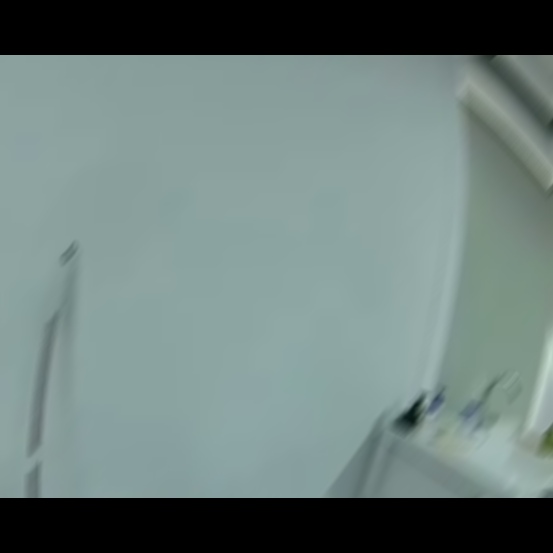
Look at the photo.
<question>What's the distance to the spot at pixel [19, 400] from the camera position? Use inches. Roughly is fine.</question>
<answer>About 21 in.</answer>
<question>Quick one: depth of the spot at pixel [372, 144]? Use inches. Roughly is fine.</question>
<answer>About 37 in.</answer>
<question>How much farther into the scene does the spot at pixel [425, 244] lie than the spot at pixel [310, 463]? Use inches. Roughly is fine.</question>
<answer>About 9 in.</answer>
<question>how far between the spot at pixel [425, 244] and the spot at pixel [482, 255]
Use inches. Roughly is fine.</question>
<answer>About 21 in.</answer>
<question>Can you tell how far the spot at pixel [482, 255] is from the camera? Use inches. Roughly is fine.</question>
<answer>About 50 in.</answer>
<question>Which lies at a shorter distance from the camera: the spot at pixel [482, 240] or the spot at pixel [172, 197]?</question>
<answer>The spot at pixel [172, 197].</answer>
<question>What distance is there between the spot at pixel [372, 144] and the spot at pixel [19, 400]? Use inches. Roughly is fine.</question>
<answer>About 51 in.</answer>
